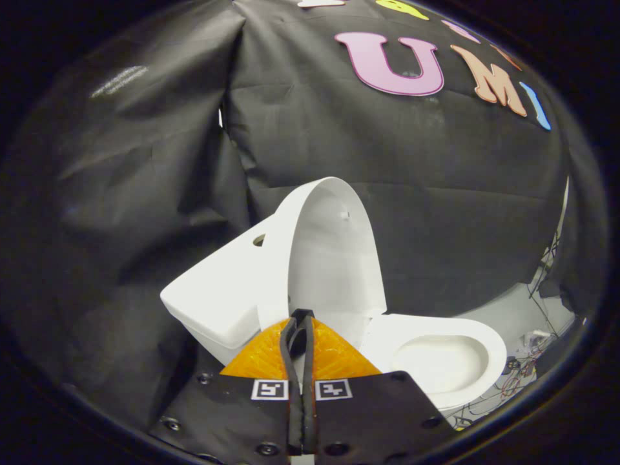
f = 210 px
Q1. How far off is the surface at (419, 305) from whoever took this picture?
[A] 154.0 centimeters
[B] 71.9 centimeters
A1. B

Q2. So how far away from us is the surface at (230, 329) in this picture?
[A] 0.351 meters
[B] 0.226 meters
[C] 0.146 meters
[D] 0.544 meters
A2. C

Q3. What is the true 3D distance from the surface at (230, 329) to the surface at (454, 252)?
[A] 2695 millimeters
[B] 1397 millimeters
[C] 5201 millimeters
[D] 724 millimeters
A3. D

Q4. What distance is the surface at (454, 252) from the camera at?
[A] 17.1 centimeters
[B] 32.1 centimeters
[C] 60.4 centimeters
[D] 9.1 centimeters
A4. C

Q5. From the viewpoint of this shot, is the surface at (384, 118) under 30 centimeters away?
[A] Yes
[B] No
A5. B

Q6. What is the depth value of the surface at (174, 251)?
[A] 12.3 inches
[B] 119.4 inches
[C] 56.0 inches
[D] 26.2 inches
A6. A

